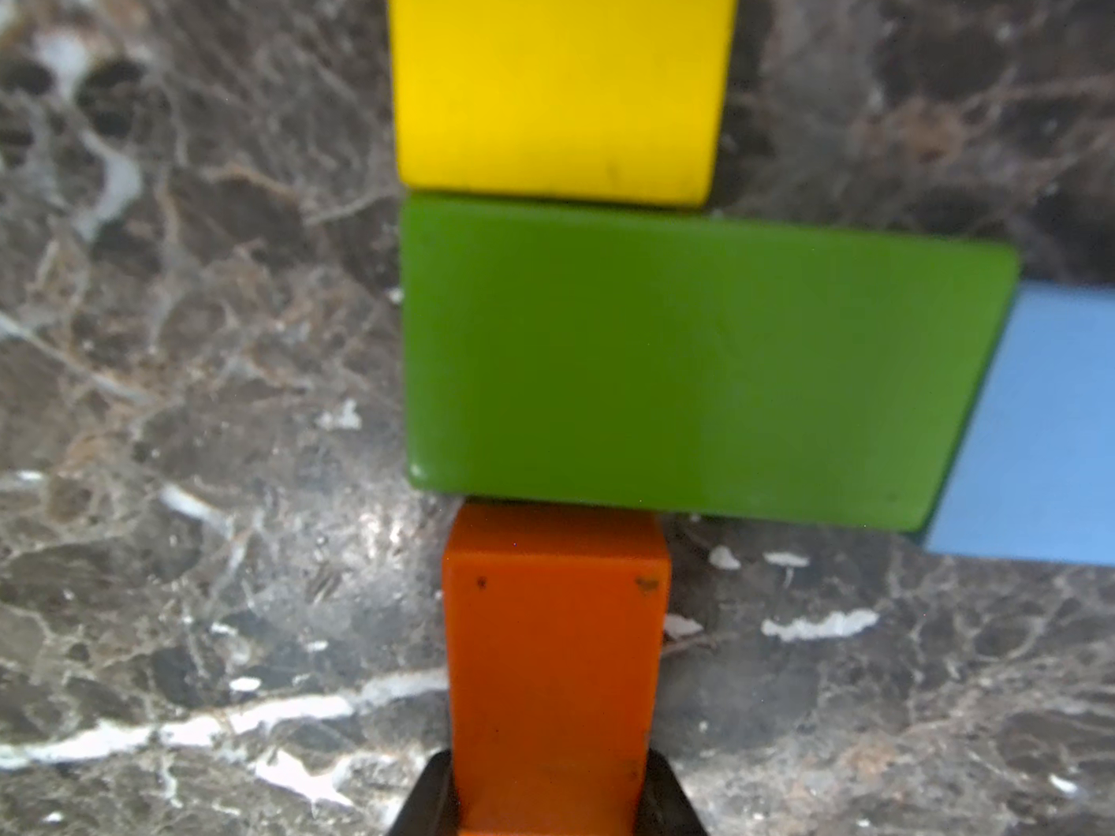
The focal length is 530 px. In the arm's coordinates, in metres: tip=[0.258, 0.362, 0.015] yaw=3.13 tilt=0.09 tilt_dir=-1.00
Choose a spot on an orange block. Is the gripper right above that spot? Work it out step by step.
Orange block: pixel (557, 578)
Spot straight below the gripper: (545, 764)
Gap right in the picture ≈ 0.001 m
Gap up in the picture ≈ 0.046 m
Picture right, in the arm's axes = (cos(yaw), sin(yaw)) = (cos(3.13), sin(3.13)) = (-1.000, 0.012)
Picture up, in the arm's axes = (-sin(yaw), cos(yaw)) = (-0.012, -1.000)
Move = gap right * picture right + gap up * picture up = 0.001 * (-1.000, 0.012) + 0.046 * (-0.012, -1.000) = (-0.002, -0.046) m
Target = tip + move = (0.258, 0.362) + (-0.002, -0.046) = (0.256, 0.316) m
Distance to move = sqrt((-0.002)^2 + (-0.046)^2) = 0.046 m
Lined up (within 0.02 m)? 0.046 >= 0.02, so no
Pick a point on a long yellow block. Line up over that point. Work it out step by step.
Long yellow block: pixel (557, 82)
Spot straight below the gripper: (545, 764)
Gap right in the picture ≈ 0.000 m
Gap up in the picture ≈ 0.094 m
Picture right, in the arm's axes = (cos(yaw), sin(yaw)) = (cos(3.13), sin(3.13)) = (-1.000, 0.012)
Picture up, in the arm's axes = (-sin(yaw), cos(yaw)) = (-0.012, -1.000)
Move = gap right * picture right + gap up * picture up = 0.000 * (-1.000, 0.012) + 0.094 * (-0.012, -1.000) = (-0.001, -0.094) m
Target = tip + move = (0.258, 0.362) + (-0.001, -0.094) = (0.257, 0.268) m
Distance to move = sqrt((-0.001)^2 + (-0.094)^2) = 0.094 m
Lined up before moving (within 0.02 m)? 0.094 >= 0.02, so no
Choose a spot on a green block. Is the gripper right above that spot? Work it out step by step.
Green block: pixel (657, 361)
Spot straight below the gripper: (545, 764)
Gap right in the picture ≈ 0.011 m
Gap up in the picture ≈ 0.071 m
Picture right, in the arm's axes = (cos(yaw), sin(yaw)) = (cos(3.13), sin(3.13)) = (-1.000, 0.012)
Picture up, in the arm's axes = (-sin(yaw), cos(yaw)) = (-0.012, -1.000)
Move = gap right * picture right + gap up * picture up = 0.011 * (-1.000, 0.012) + 0.071 * (-0.012, -1.000) = (-0.012, -0.071) m
Target = tip + move = (0.258, 0.362) + (-0.012, -0.071) = (0.246, 0.291) m
Distance to move = sqrt((-0.012)^2 + (-0.071)^2) = 0.072 m
Lined up (within 0.02 m)? 0.072 >= 0.02, so no
